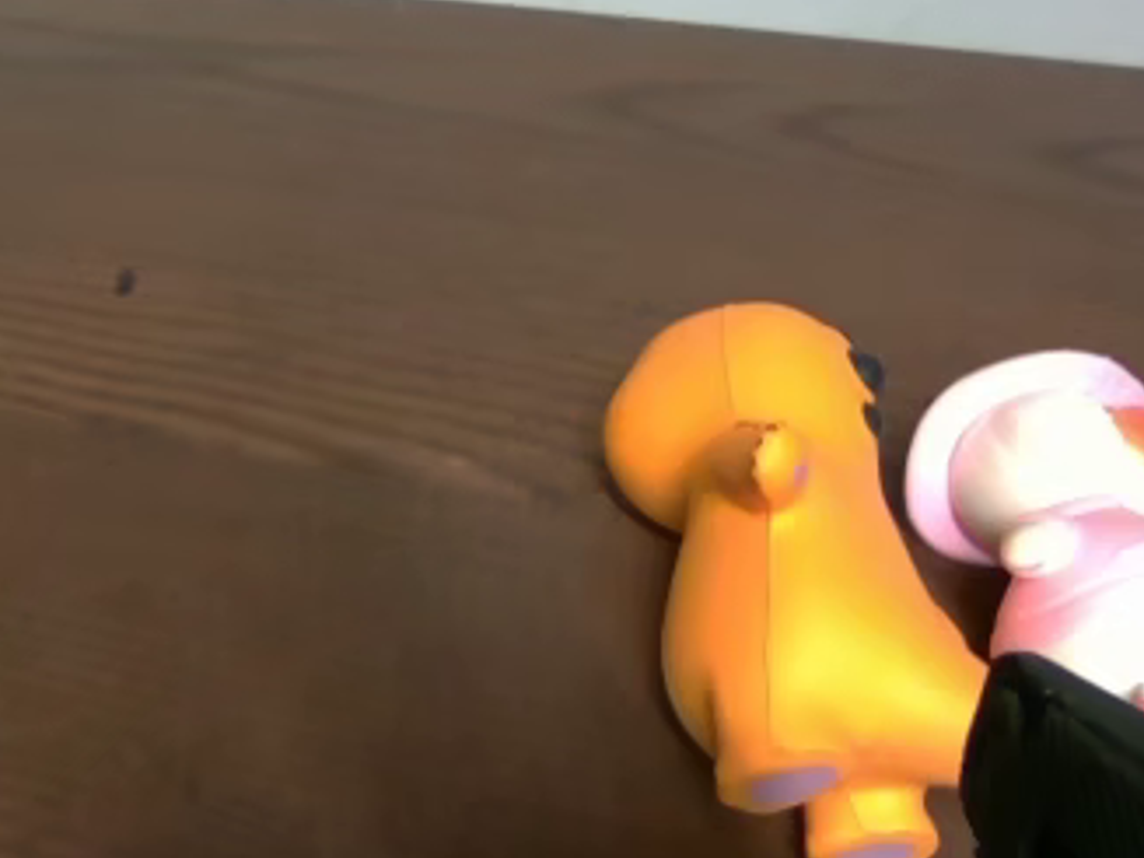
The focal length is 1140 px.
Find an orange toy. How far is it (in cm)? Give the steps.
Pixel: (827, 677)
Edge pixels: (664, 641), (904, 553)
Span in pixels = √((904 - 664)² + (641 - 553)²) = 256 px
Actual span ≈ 5.5 cm
Distance = focal length · actual span / span in pixels = 1140 · 5.5 / 256 = 24.5 cm
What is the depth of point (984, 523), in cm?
28.9
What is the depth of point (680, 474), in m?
0.28
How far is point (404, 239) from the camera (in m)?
0.43
